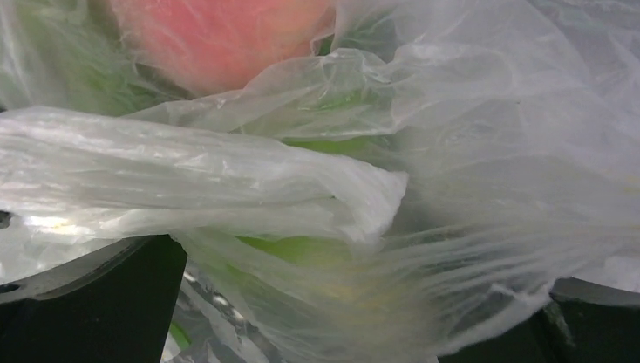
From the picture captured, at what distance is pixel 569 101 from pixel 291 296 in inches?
5.37

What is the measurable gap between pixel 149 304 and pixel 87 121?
0.181 feet

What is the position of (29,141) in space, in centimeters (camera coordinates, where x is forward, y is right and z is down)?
(9.0, -7.3, -1.0)

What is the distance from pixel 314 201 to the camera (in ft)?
0.321

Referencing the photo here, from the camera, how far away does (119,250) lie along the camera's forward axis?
9.8 cm

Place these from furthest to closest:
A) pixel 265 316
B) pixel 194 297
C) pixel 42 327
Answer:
pixel 194 297 > pixel 265 316 > pixel 42 327

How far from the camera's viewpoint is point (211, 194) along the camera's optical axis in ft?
0.310

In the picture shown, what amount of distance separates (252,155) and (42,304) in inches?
2.01

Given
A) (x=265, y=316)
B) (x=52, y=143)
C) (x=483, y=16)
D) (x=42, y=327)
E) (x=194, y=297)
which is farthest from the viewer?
(x=194, y=297)

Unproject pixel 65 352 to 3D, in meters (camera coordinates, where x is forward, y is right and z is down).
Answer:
(0.070, -0.049, 0.033)

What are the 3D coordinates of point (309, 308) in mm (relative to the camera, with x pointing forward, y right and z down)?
(108, -3, 36)

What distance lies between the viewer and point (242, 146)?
9.3cm

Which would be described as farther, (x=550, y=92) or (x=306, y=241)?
(x=550, y=92)

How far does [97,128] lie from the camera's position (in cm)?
8.8

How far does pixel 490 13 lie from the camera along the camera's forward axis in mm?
150

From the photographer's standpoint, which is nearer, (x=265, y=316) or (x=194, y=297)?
(x=265, y=316)

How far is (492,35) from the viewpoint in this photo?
14.9 cm

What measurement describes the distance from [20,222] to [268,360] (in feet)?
0.432

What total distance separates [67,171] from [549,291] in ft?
0.367

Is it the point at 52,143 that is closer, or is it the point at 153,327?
the point at 52,143

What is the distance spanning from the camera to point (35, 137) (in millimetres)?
89

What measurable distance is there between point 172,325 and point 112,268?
12.5cm

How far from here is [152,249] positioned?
0.363 ft
